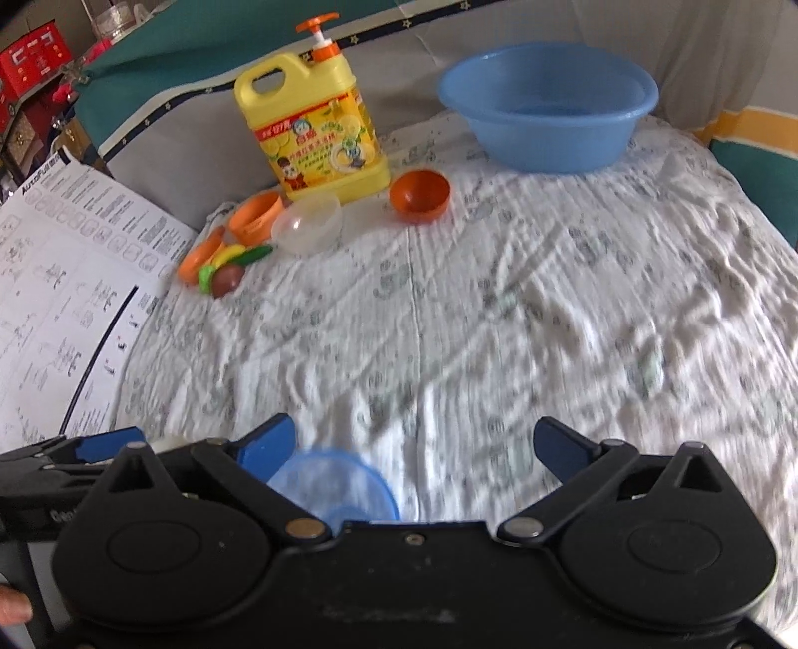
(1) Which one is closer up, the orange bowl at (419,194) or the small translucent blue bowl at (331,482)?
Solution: The small translucent blue bowl.
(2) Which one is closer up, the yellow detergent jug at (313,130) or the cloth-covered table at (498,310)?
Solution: The cloth-covered table.
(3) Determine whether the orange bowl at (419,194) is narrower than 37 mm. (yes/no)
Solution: No.
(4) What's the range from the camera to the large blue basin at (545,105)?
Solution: 466 mm.
